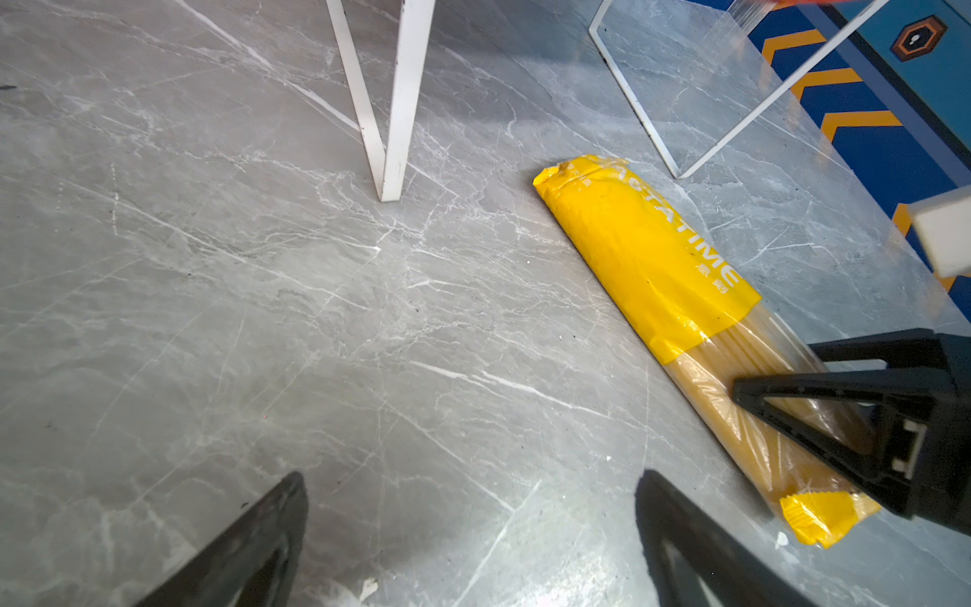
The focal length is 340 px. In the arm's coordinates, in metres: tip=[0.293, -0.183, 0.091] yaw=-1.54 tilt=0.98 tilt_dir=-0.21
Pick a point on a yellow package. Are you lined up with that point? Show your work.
Yellow package: pixel (716, 338)
Where the gripper would land if lowered vertically: (423, 487)
Gap right in the picture ≈ 0.175 m
Gap up in the picture ≈ 0.077 m
Picture right, in the arm's axes = (cos(yaw), sin(yaw)) = (cos(-1.54), sin(-1.54)) = (0.031, -1.000)
Picture up, in the arm's axes = (-sin(yaw), cos(yaw)) = (1.000, 0.031)
Move = gap right × picture right + gap up × picture up = 0.175 × (0.031, -1.000) + 0.077 × (1.000, 0.031) = (0.082, -0.173) m
New position = tip + move = (0.293, -0.183) + (0.082, -0.173) = (0.375, -0.356) m
Distance to move = √(0.082² + (-0.173)²) = 0.191 m
Lined up (within 0.02 m)? 0.191 ≥ 0.02, so no
